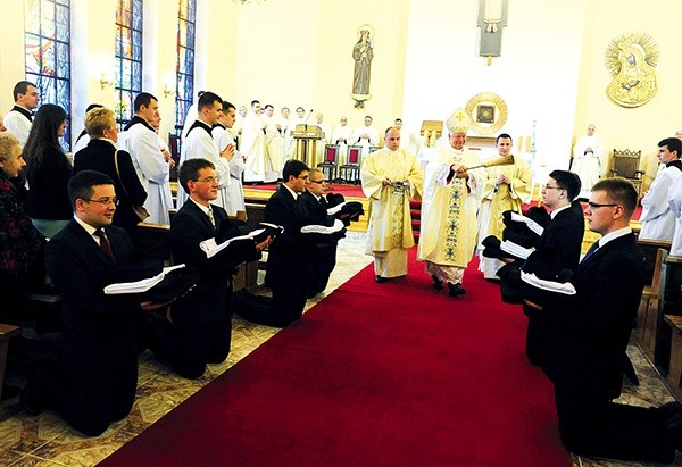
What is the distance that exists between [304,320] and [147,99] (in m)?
2.62

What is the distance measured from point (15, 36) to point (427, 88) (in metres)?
10.7

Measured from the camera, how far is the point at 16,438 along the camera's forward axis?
3055 millimetres

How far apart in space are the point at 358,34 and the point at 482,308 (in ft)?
46.1

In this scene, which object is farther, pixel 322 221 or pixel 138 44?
pixel 138 44

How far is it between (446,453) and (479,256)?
5.96 metres

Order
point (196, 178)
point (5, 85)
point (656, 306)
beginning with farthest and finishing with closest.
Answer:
point (5, 85) → point (656, 306) → point (196, 178)

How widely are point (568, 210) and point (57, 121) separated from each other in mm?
3838

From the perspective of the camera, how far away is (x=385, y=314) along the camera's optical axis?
573 centimetres

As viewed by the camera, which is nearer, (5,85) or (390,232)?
(390,232)

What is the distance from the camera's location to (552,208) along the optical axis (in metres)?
4.54

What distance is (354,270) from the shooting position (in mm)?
7656

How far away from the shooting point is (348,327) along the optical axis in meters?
5.21

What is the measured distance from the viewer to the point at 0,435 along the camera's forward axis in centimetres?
307

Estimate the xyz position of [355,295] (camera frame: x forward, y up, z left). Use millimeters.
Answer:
(6344, -678, -154)

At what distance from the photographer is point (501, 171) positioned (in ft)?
24.8

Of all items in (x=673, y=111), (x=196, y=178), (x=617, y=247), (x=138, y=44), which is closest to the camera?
(x=617, y=247)

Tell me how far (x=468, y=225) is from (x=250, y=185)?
9.69 meters

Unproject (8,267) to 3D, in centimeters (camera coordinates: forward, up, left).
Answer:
(339, -20, 193)

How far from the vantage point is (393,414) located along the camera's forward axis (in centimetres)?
358

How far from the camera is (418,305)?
20.1 ft

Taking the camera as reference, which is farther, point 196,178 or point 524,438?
point 196,178

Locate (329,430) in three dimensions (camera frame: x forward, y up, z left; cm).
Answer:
(333, -112, 7)
